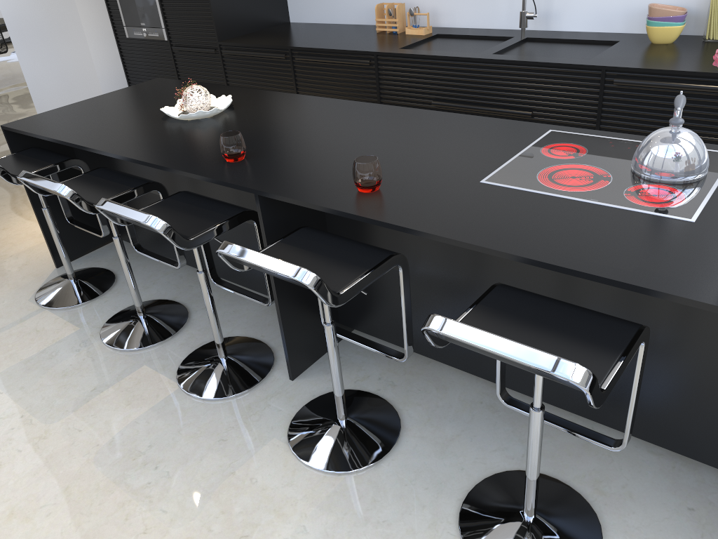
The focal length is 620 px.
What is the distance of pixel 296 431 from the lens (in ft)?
7.51

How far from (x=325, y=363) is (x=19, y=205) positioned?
3139mm

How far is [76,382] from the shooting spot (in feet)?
8.86

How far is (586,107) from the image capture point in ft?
10.8

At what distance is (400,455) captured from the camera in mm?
2176

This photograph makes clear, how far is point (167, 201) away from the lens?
242cm

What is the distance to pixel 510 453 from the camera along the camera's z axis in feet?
7.02

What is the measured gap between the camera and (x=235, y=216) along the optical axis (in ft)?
7.37

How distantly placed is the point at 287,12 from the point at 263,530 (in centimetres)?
450

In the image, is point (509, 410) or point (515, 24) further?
point (515, 24)

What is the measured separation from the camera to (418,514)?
1.96 m

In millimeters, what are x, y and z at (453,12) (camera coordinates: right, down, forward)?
(665, -1811, 4383)

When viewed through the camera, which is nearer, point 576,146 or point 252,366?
point 576,146

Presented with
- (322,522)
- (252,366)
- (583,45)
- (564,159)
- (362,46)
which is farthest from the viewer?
(362,46)

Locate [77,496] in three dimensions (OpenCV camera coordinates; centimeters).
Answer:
(-97, 78, 215)

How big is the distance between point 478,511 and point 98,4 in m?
5.35

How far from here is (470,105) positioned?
3.71m

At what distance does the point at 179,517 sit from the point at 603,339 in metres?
1.45

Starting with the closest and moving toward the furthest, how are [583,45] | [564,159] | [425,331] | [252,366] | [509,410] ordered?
[425,331] → [564,159] → [509,410] → [252,366] → [583,45]

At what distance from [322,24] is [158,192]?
9.52 feet

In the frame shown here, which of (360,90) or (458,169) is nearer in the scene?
(458,169)

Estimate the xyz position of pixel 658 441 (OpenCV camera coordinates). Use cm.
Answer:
(96, 55, 198)

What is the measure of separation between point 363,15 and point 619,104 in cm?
240
